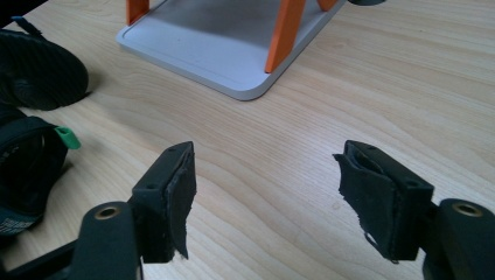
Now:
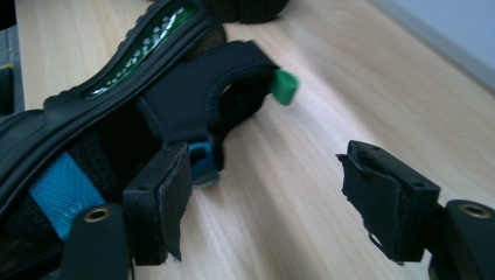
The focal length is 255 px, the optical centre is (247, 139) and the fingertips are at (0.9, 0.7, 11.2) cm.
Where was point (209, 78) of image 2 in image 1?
out of view
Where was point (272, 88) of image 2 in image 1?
[62, 140]
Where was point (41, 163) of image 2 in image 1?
out of view
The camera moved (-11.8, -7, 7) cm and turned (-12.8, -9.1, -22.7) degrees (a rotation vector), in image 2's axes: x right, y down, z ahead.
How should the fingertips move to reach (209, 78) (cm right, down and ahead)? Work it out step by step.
Match in image 1: out of view, so can't triangulate
Depth ≈ 13.3 cm
Right of the camera = (x - centre x) · depth / focal length = (209 - 247) · 13.3 / 255 = -2.0 cm
Down from the camera = (y - centre y) · depth / focal length = (78 - 139) · 13.3 / 255 = -3.2 cm
Offset = (right, down, depth) - fingertips = (-2.0, -3.2, 13.3) - (0.9, 0.7, 11.2) = (-2.9, -3.9, 2.1) cm
If I closed now, would that point be between the fingertips? no
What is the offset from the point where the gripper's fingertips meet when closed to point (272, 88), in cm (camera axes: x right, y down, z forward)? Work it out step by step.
Match in image 1: (62, 140)
Lens distortion: small
Corrected for the turn = (62, 140) rotated by (12.8, 9.1, 22.7) degrees = (133, 24)
Shift in x = 133 - 272 = -139 px
Pixels from centre = 133 - 247 = -114 px
Depth = (focal length · move right - pixels from centre · move ahead) / shift = (255 · (-11.8) - (-114) · 7) / (-139) = (-3009 - (-798)) / (-139) = -2211 / (-139) = 15.9 cm
Right of the camera = (x - centre x) · depth / focal length = (272 - 247) · 15.9 / 255 = 1.6 cm
Down from the camera = (y - centre y) · depth / focal length = (88 - 139) · 15.9 / 255 = -3.2 cm
Offset = (right, down, depth) - fingertips = (1.6, -3.2, 15.9) - (0.9, 0.7, 11.2) = (0.7, -3.9, 4.7) cm
If I closed now, would that point be between the fingertips? no
